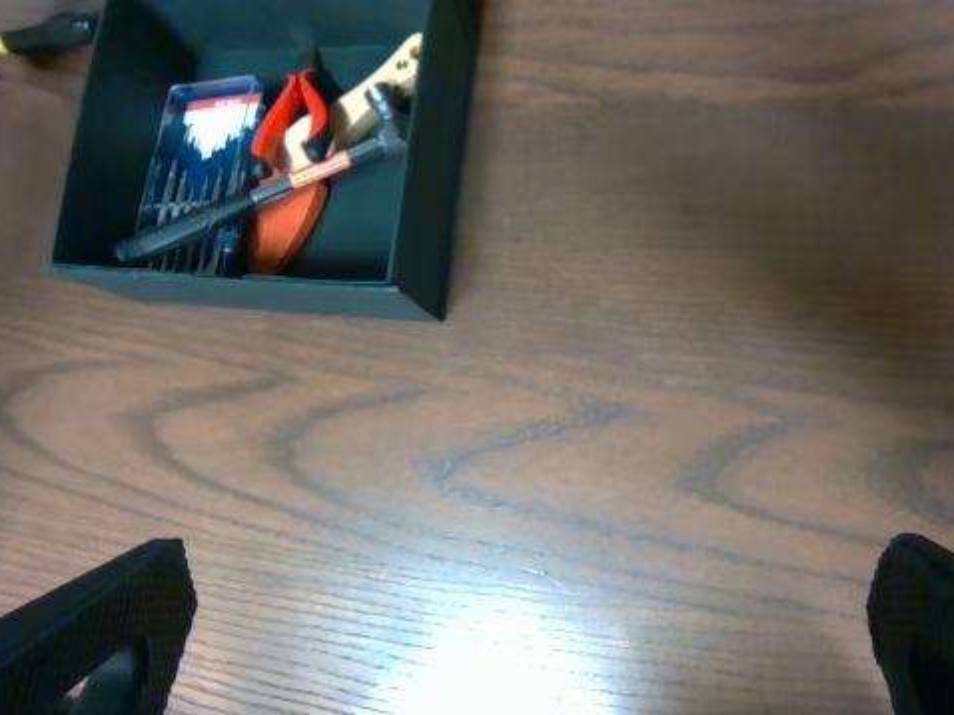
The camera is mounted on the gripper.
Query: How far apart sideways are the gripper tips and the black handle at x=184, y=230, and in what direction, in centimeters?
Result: 17 cm left
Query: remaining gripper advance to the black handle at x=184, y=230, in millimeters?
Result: 280 mm
